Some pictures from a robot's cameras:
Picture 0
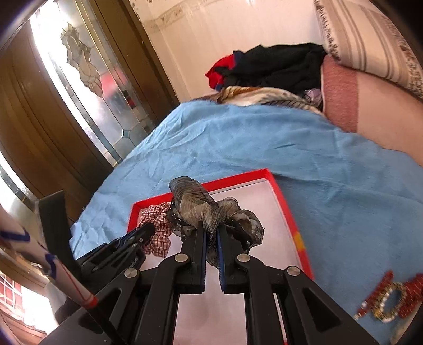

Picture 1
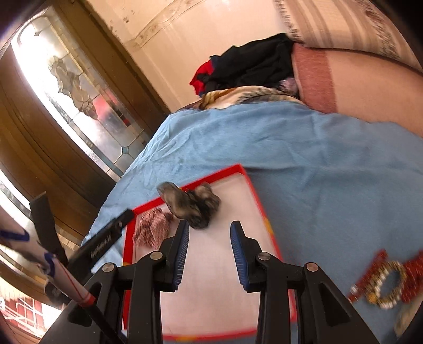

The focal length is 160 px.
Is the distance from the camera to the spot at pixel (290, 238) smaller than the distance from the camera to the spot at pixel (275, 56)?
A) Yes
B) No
A) Yes
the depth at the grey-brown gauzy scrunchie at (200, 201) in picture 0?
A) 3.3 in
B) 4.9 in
B) 4.9 in
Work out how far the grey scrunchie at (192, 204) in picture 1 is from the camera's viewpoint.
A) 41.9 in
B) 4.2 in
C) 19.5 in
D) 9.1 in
D) 9.1 in
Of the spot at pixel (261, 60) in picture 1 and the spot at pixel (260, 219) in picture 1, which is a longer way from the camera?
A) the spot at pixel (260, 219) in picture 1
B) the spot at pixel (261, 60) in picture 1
B) the spot at pixel (261, 60) in picture 1
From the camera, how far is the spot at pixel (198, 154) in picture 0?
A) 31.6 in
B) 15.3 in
B) 15.3 in
